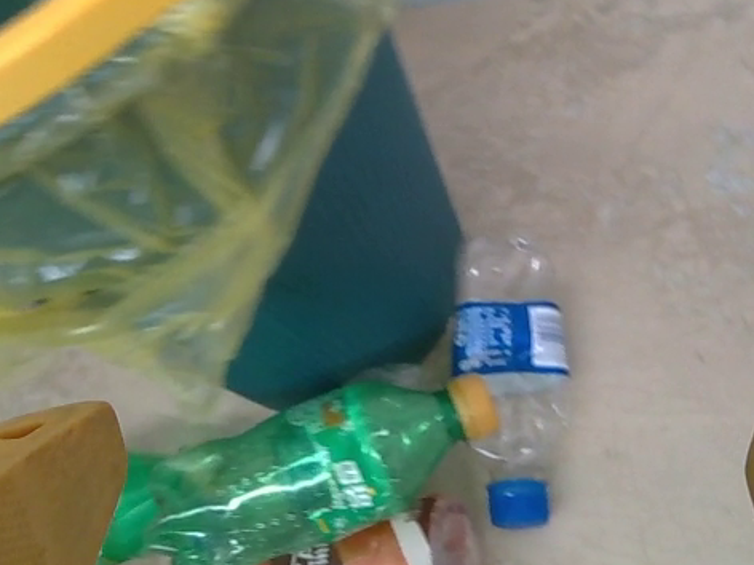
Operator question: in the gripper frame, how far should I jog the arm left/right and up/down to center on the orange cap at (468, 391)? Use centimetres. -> Right by 1.5 cm, down by 13.5 cm
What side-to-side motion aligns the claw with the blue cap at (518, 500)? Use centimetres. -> Right by 4.1 cm
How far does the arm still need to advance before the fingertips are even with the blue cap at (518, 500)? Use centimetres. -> 14.2 cm
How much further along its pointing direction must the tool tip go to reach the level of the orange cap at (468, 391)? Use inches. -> 6.1 in
